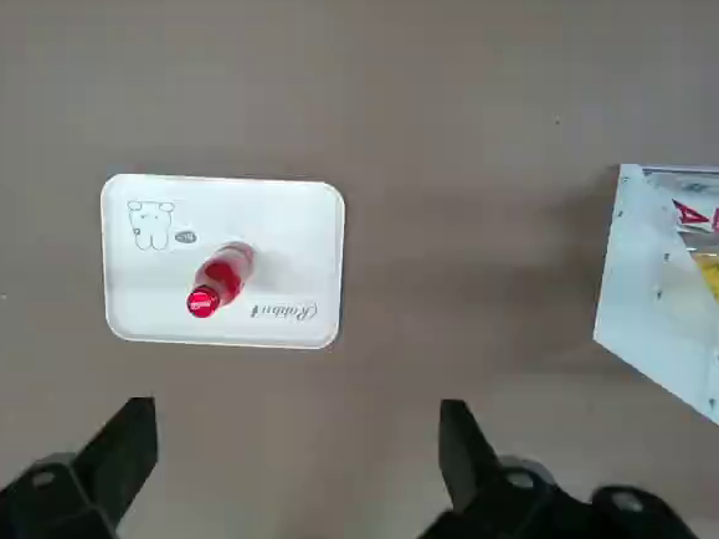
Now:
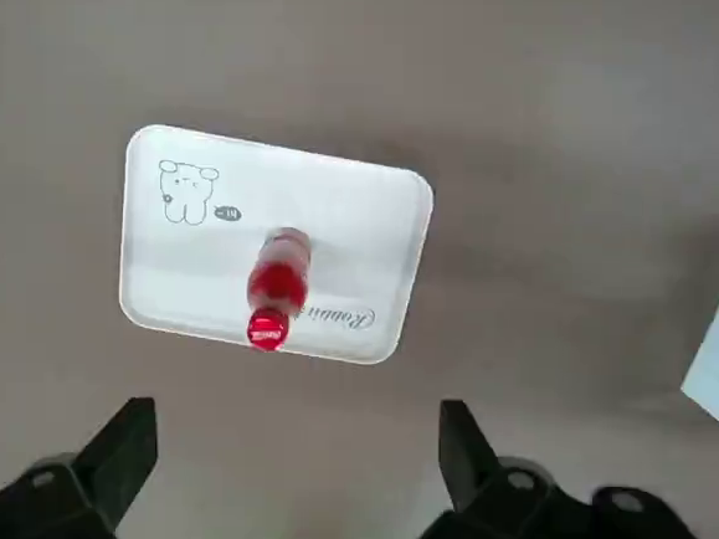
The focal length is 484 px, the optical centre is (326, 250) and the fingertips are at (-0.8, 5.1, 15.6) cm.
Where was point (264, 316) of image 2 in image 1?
[200, 291]
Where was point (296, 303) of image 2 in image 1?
[230, 286]
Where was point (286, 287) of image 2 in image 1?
[222, 275]
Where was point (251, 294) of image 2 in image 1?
[195, 282]
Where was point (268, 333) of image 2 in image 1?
[202, 303]
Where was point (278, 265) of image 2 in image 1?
[218, 263]
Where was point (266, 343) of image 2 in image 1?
[201, 311]
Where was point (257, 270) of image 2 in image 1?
[201, 267]
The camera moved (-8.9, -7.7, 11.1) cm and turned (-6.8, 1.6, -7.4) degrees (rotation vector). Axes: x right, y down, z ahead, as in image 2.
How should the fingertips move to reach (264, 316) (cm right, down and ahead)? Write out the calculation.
Same point in image 1: (200, 291)
Lens distortion: small
Without the rotation = (200, 291) rotated by (6.8, -1.6, 7.4) degrees = (185, 216)
Disparity in y = 216 - 316 = -100 px
Pixels from centre = 216 - 250 = -34 px
Depth = (focal length * move down - pixels from centre * move ahead) / disparity = (484 * (-7.7) - (-34) * 11.1) / (-100) = (-3726.8 - (-377.4)) / (-100) = -3349.4 / (-100) = 33.5 cm
Right of the camera = (x - centre x) * depth / focal length = (264 - 326) * 33.5 / 484 = -4.3 cm
Down from the camera = (y - centre y) * depth / focal length = (316 - 250) * 33.5 / 484 = 4.6 cm
From the fingertips = (right, down, depth) - fingertips = (-4.3, 4.6, 33.5) - (-0.8, 5.1, 15.6) = (-3.5, -0.5, 17.9) cm
Would closing now pinch that exact spot? no
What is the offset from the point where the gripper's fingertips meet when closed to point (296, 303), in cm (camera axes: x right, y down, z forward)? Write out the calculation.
Same point in image 1: (230, 286)
Lens distortion: small
Without the rotation = (230, 286) rotated by (6.8, -1.6, 7.4) degrees = (216, 215)
Disparity in y = 215 - 303 = -88 px
Pixels from centre = 215 - 250 = -35 px
Depth = (focal length * move down - pixels from centre * move ahead) / disparity = (484 * (-7.7) - (-35) * 11.1) / (-88) = (-3726.8 - (-388.5)) / (-88) = -3338.3 / (-88) = 37.9 cm
Right of the camera = (x - centre x) * depth / focal length = (296 - 326) * 37.9 / 484 = -2.3 cm
Down from the camera = (y - centre y) * depth / focal length = (303 - 250) * 37.9 / 484 = 4.2 cm
From the fingertips = (right, down, depth) - fingertips = (-2.3, 4.2, 37.9) - (-0.8, 5.1, 15.6) = (-1.5, -0.9, 22.3) cm
Would closing now pinch that exact spot? no
